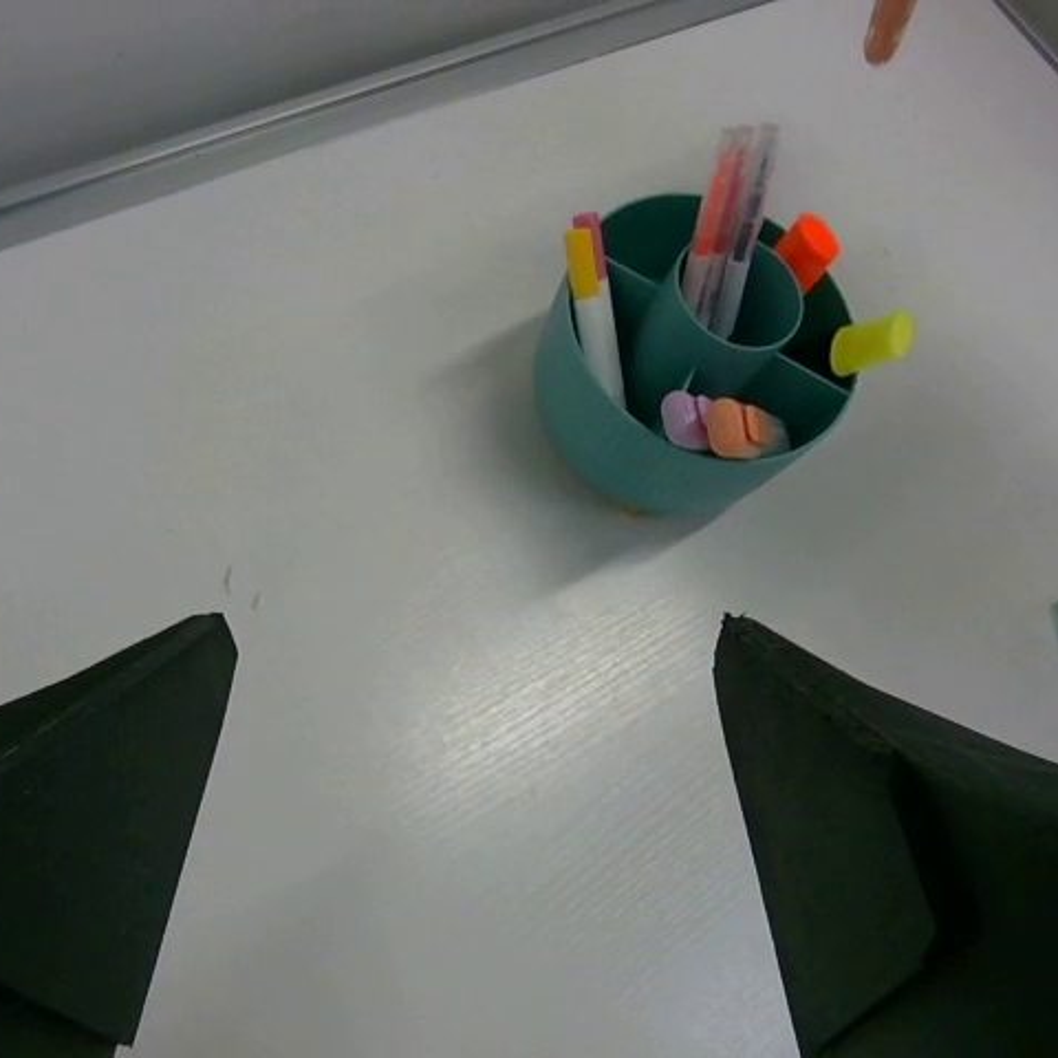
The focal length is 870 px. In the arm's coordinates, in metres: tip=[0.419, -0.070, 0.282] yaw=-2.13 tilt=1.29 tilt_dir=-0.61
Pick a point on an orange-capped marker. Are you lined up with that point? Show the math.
Orange-capped marker: at (807, 247)
Where the gripper would land if lowered vertically: (392, 809)
Error right in the image ≈ 0.169 m
Error up in the image ≈ 0.229 m
Image right, in the arm's axes = (cos(yaw), sin(yaw)) = (cos(-2.13), sin(-2.13)) = (-0.531, -0.848)
Image up, in the arm's axes = (-sin(yaw), cos(yaw)) = (0.848, -0.531)
Move = error right × image right + error up × image up = 0.169 × (-0.531, -0.848) + 0.229 × (0.848, -0.531) = (0.104, -0.265) m
New position = tip + move = (0.419, -0.070) + (0.104, -0.265) = (0.523, -0.335) m
Length of the move = √(0.104² + (-0.265)²) = 0.285 m
Lined up (within 0.02 m)? 0.285 ≥ 0.02, so no
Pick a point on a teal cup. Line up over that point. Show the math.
Teal cup: at (624, 457)
Where the gripper would land if lowered vertically: (392, 809)
Error right in the image ≈ 0.099 m
Error up in the image ≈ 0.153 m
Image right, in the arm's axes = (cos(yaw), sin(yaw)) = (cos(-2.13), sin(-2.13)) = (-0.531, -0.848)
Image up, in the arm's axes = (-sin(yaw), cos(yaw)) = (0.848, -0.531)
Move = error right × image right + error up × image up = 0.099 × (-0.531, -0.848) + 0.153 × (0.848, -0.531) = (0.077, -0.165) m
New position = tip + move = (0.419, -0.070) + (0.077, -0.165) = (0.496, -0.235) m
Length of the move = √(0.077² + (-0.165)²) = 0.182 m
Already lined up (within 0.02 m)? 0.182 ≥ 0.02, so no
